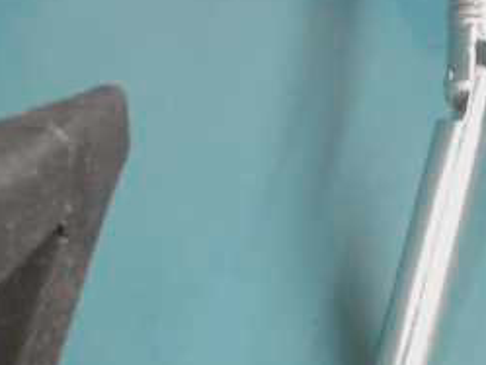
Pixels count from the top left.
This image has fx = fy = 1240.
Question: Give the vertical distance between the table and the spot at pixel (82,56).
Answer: Its height is 0 millimetres.

